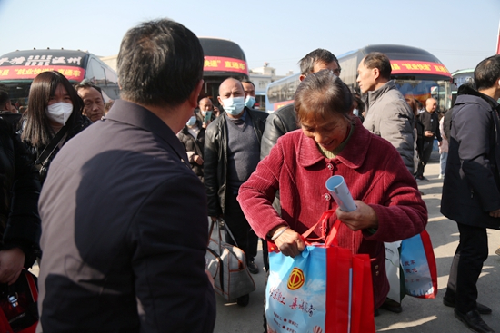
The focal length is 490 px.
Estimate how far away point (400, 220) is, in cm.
225.1
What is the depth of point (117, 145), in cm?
179.9
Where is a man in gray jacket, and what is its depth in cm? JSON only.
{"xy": [386, 106], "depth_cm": 346.8}
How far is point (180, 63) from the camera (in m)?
1.866
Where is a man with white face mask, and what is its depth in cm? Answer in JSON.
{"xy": [233, 161], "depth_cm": 400.8}
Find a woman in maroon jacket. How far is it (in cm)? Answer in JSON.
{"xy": [324, 161], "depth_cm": 240.3}
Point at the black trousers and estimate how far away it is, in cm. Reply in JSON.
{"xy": [467, 267], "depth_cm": 332.0}
